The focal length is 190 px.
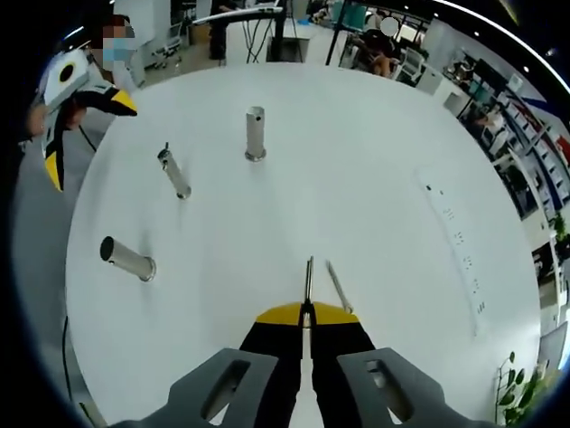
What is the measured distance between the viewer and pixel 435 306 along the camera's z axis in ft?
0.52

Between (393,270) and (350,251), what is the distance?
0.06 metres

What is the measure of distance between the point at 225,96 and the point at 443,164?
0.46 m

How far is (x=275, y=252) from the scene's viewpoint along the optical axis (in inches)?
6.97

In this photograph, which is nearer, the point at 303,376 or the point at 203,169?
the point at 303,376

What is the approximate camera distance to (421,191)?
239 millimetres

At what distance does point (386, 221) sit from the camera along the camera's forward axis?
0.21 metres

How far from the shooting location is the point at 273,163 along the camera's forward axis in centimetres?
22.8

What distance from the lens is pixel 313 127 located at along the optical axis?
0.27 meters

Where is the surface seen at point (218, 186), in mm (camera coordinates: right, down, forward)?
(-75, -31, 205)

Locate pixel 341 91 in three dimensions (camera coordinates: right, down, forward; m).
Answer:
(0.124, -0.279, 0.359)

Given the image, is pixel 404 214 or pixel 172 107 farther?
pixel 172 107

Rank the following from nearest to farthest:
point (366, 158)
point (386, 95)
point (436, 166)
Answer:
point (366, 158) → point (436, 166) → point (386, 95)

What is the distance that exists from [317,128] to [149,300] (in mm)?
311

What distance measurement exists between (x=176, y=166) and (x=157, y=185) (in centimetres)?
7.2

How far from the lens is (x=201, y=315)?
0.14 metres

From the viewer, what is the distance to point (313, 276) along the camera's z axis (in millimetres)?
169

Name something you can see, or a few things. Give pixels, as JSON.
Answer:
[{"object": "cotter pin", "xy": [310, 279]}]
